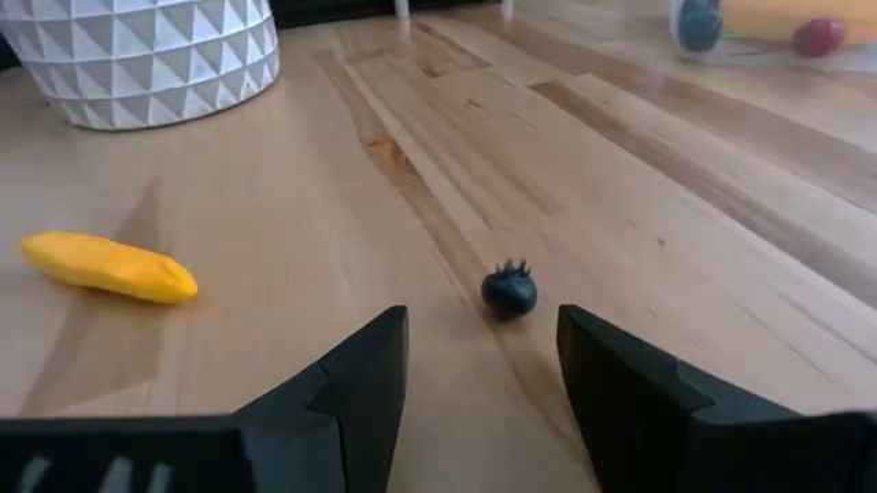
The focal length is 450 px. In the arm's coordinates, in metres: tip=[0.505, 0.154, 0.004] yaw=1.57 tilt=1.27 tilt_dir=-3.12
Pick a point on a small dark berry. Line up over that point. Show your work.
Small dark berry: at (507, 293)
Going straight down, the gripper lands at: (490, 342)
Gap right in the image ≈ 0.005 m
Gap up in the image ≈ 0.008 m
Image right, in the arm's axes = (cos(yaw), sin(yaw)) = (cos(1.57), sin(1.57)) = (0.001, 1.000)
Image up, in the arm's axes = (-sin(yaw), cos(yaw)) = (-1.000, 0.001)
Move = gap right * image right + gap up * image up = 0.005 * (0.001, 1.000) + 0.008 * (-1.000, 0.001) = (-0.008, 0.005) m
Target = tip + move = (0.505, 0.154) + (-0.008, 0.005) = (0.497, 0.159) m
Length of the move = sqrt((-0.008)^2 + 0.005^2) = 0.009 m
Lined up before moving (within 0.02 m)? 0.009 < 0.02, so yes
